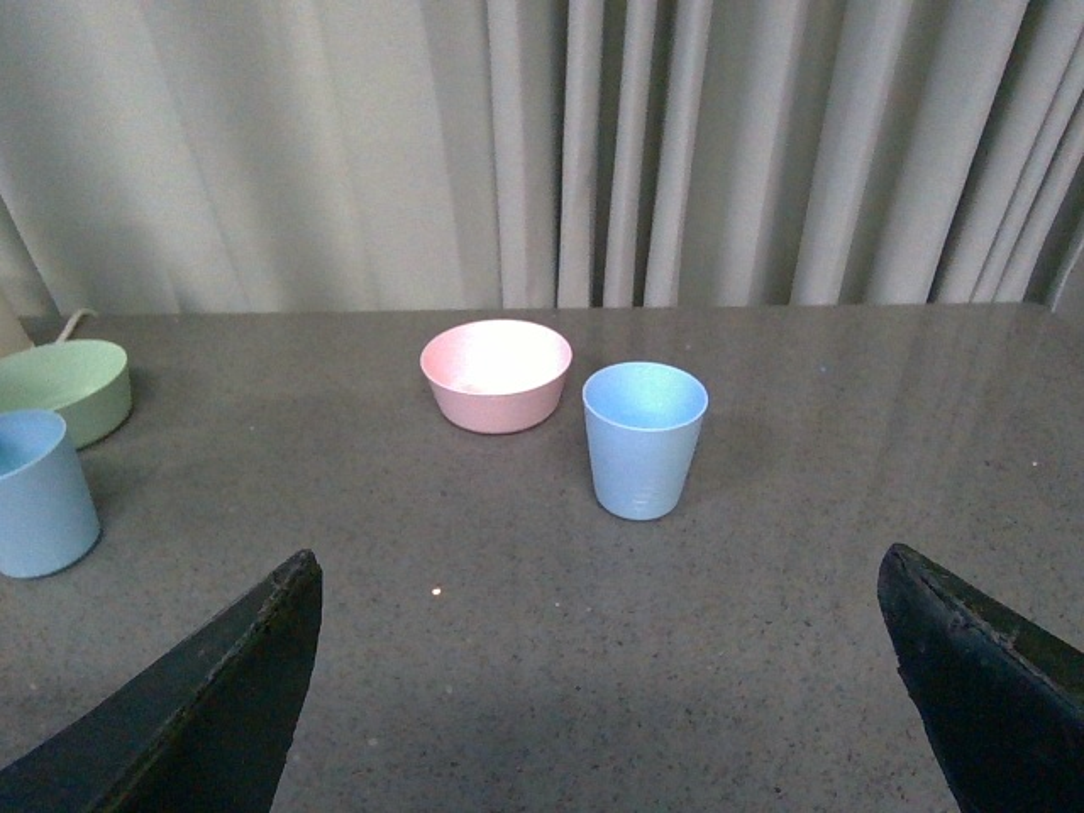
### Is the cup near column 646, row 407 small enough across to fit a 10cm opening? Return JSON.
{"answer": true}

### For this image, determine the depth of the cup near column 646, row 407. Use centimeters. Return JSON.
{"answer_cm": 45.6}

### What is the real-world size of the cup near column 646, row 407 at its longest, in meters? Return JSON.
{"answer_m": 0.103}

